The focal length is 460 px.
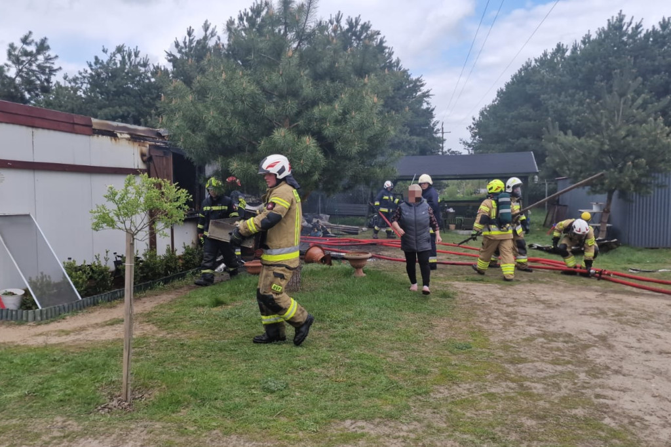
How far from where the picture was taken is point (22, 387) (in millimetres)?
3707

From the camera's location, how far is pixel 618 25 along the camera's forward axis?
2900cm

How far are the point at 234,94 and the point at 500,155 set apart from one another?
17.1 metres

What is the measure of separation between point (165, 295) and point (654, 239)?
13.0 metres

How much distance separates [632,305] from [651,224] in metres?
7.97

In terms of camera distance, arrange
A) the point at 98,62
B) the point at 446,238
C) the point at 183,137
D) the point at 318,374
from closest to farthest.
the point at 318,374, the point at 183,137, the point at 446,238, the point at 98,62

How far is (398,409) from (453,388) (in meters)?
0.65

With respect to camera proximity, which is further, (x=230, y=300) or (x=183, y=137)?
(x=183, y=137)

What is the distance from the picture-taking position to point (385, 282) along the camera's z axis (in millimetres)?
7789

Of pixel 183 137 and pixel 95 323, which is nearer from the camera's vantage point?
pixel 95 323

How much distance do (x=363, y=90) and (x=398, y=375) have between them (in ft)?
18.8

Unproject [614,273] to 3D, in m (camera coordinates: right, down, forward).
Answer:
(5.03, 0.90, 8.29)

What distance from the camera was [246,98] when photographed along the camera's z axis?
7.85 meters

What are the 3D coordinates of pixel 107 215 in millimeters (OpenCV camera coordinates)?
(-1867, -62, 3771)

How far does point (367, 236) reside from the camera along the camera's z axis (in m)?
16.0

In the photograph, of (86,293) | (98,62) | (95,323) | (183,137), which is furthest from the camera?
(98,62)

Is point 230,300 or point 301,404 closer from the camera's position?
point 301,404

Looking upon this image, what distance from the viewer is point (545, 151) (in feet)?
103

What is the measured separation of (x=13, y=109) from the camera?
6402mm

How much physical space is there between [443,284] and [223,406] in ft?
17.8

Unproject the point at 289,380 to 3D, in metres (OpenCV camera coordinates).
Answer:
(-0.38, 1.32, 3.86)

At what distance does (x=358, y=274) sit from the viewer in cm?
812

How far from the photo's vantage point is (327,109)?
26.1 ft
